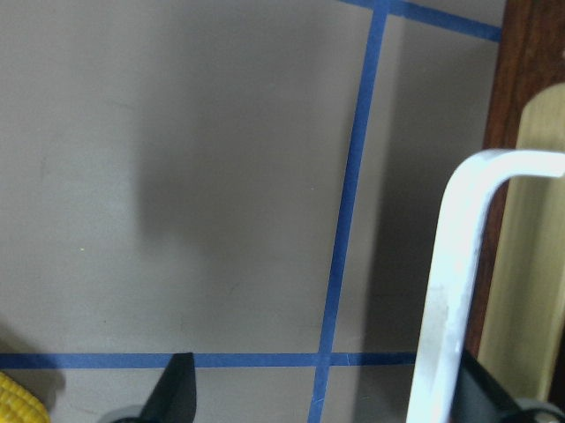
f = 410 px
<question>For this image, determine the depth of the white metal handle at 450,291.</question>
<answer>13.7 cm.</answer>
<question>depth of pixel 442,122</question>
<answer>28.2 cm.</answer>
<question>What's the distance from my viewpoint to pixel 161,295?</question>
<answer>25.6 cm.</answer>
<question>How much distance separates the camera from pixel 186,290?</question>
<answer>25.9 cm.</answer>
